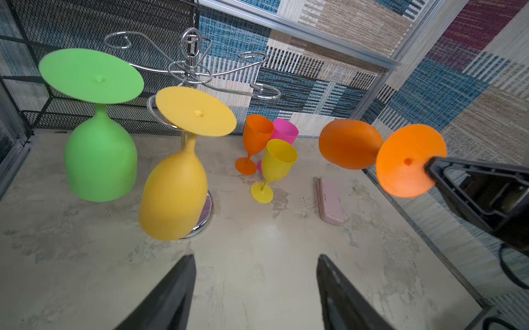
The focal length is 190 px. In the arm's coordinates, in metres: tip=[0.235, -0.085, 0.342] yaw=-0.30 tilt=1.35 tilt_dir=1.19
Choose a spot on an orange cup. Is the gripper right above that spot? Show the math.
Orange cup: at (256, 145)
Where the gripper would land: below the image
Gap right in the image ≈ 0.065 m
Gap up in the image ≈ 0.385 m
Image right, in the arm's axes = (cos(yaw), sin(yaw)) = (cos(-0.30), sin(-0.30)) = (0.955, -0.296)
Image up, in the arm's axes = (-sin(yaw), cos(yaw)) = (0.296, 0.955)
Move = gap right · image right + gap up · image up = 0.065 · (0.955, -0.296) + 0.385 · (0.296, 0.955) = (0.176, 0.348) m
Target = tip + move = (0.235, -0.085) + (0.176, 0.348) = (0.411, 0.263) m
Distance to move = √(0.176² + 0.348²) = 0.390 m
Lined up (within 0.02 m)? 0.390 ≥ 0.02, so no
